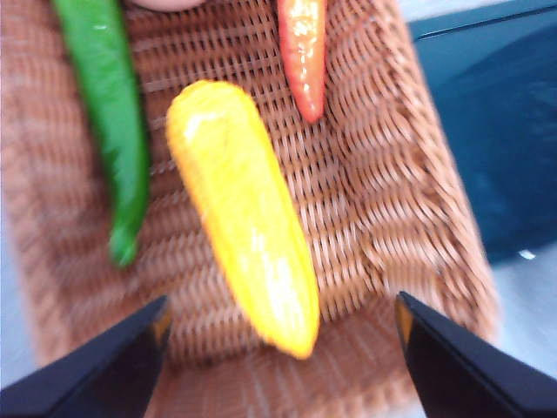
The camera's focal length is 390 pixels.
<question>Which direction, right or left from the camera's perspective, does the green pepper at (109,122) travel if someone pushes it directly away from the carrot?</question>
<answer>Left</answer>
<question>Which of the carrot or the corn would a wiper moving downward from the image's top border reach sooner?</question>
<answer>The carrot</answer>
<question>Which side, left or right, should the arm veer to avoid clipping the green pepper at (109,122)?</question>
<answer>Right</answer>
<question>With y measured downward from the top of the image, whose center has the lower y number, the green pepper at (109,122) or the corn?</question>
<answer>The green pepper</answer>
